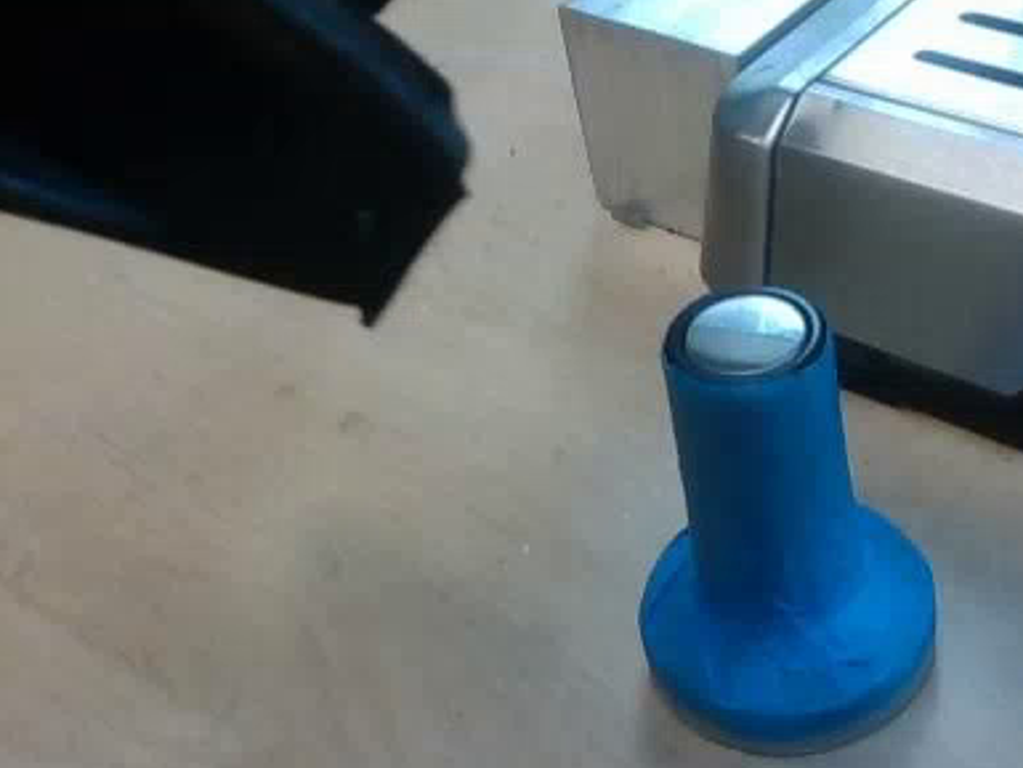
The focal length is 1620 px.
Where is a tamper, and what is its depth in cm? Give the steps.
Location: (782, 538)
Edges: (787, 293), (787, 753)
Apparent size = 753 - 293 = 460 px
Actual size ≈ 7.6 cm
Depth = focal length × actual size / apparent size = 1620 × 7.6 / 460 = 26.8 cm
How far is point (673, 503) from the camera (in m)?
0.317
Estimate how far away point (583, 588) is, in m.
0.304
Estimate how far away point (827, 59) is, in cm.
31.5
